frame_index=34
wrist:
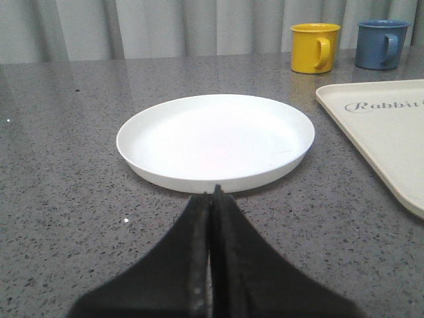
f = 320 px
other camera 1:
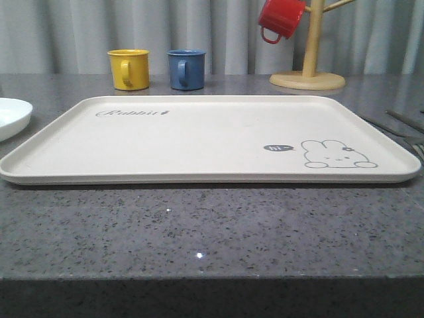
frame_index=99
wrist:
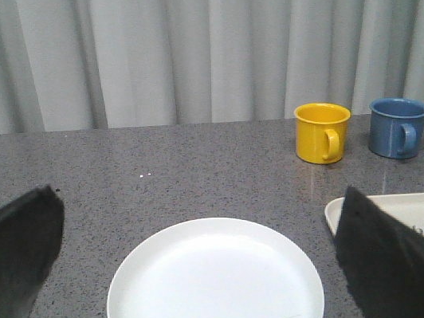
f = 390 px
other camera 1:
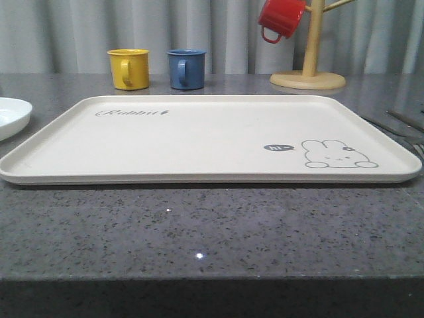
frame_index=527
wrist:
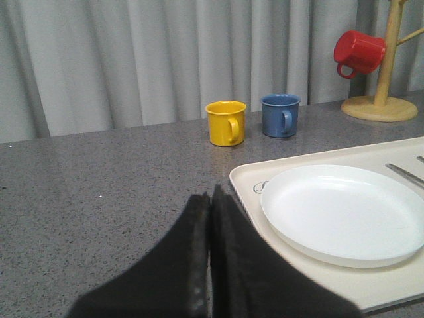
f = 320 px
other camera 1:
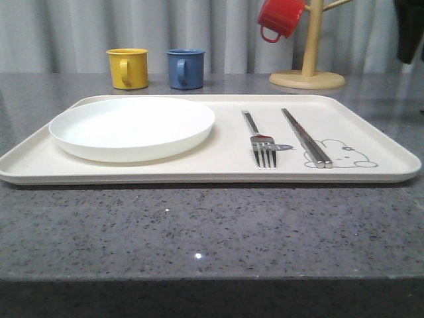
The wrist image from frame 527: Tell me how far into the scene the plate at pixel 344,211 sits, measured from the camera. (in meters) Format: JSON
{"answer_m": 0.408}
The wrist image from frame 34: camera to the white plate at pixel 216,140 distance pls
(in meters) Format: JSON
{"answer_m": 0.338}
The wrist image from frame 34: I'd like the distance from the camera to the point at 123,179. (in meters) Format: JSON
{"answer_m": 0.282}
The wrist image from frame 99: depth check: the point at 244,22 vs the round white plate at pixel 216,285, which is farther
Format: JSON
{"answer": "point at 244,22"}
